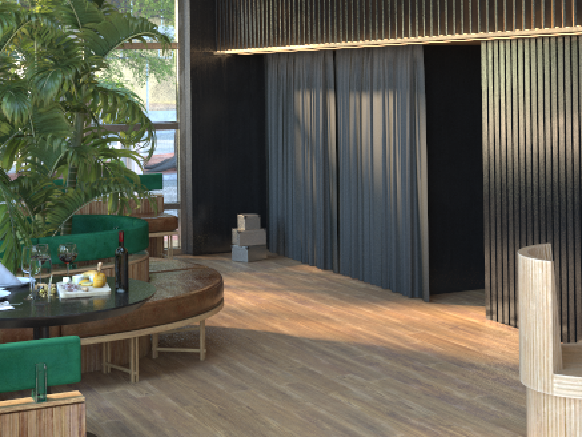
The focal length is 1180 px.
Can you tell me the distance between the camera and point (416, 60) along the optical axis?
9256 millimetres

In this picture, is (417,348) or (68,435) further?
(417,348)

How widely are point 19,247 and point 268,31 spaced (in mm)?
4399

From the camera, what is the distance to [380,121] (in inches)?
389

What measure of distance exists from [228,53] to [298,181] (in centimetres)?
155

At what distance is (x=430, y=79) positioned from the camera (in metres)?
9.49

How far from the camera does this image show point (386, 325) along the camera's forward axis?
28.2 feet

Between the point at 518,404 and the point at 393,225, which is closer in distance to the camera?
the point at 518,404

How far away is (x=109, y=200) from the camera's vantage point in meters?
8.91

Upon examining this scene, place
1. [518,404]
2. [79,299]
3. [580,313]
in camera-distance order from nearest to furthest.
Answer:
1. [79,299]
2. [518,404]
3. [580,313]

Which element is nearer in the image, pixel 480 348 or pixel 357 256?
pixel 480 348

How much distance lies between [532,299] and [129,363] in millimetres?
3919

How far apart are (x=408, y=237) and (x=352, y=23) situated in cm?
177

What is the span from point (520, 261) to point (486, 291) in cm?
431

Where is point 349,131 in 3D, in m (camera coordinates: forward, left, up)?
(10.40, -0.52, 0.77)

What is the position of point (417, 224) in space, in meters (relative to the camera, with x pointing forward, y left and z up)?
(9.50, -1.01, -0.04)

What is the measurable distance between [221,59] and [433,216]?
135 inches

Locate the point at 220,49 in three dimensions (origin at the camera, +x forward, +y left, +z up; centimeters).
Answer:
(1187, 71, 170)

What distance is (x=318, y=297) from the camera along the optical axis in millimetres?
9719

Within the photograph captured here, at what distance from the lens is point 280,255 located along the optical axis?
39.3ft

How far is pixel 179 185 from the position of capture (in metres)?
12.2

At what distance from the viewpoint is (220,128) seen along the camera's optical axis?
1209 centimetres

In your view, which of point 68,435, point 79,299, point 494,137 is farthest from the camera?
point 494,137
